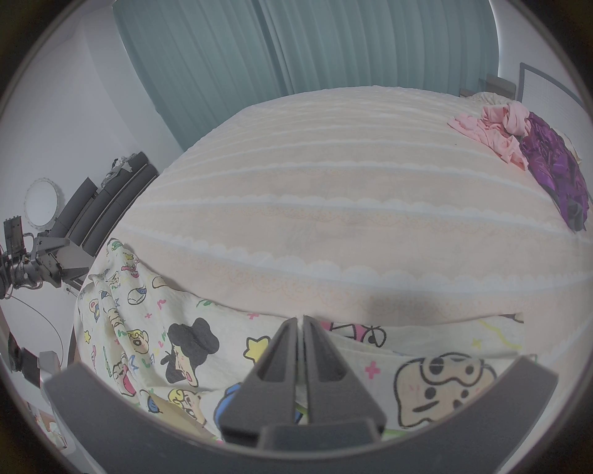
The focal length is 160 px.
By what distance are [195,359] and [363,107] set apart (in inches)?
22.73

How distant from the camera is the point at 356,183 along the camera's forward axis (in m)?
0.170

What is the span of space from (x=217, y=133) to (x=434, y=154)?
758 mm

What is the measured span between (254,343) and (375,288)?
0.090 m

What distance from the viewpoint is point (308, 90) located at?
100.2 cm

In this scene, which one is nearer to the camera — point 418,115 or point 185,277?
point 185,277

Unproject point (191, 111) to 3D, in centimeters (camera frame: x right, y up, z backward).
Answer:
(-123.5, 147.4, -136.5)

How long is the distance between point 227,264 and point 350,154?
21.3cm

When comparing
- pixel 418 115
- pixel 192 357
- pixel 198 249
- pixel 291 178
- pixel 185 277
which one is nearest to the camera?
pixel 192 357

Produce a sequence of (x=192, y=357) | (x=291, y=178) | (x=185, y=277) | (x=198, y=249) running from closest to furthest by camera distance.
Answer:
(x=192, y=357) → (x=185, y=277) → (x=198, y=249) → (x=291, y=178)

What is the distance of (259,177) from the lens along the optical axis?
226 mm

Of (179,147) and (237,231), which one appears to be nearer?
(237,231)

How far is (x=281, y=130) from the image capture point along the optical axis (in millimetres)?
343

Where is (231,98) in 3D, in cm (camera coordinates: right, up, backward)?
(-63.4, 136.3, -120.0)

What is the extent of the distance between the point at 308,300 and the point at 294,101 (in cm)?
82.5

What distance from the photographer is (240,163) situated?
0.920 ft

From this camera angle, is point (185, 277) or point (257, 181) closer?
point (185, 277)

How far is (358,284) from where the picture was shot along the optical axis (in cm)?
10.6

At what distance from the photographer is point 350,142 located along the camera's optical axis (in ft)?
0.762

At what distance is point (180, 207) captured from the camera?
24.5 cm

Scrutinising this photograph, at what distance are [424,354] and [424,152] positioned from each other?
9.85 inches

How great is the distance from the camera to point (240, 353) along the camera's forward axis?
3.60 inches

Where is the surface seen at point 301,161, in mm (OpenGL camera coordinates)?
(8, 112, -224)
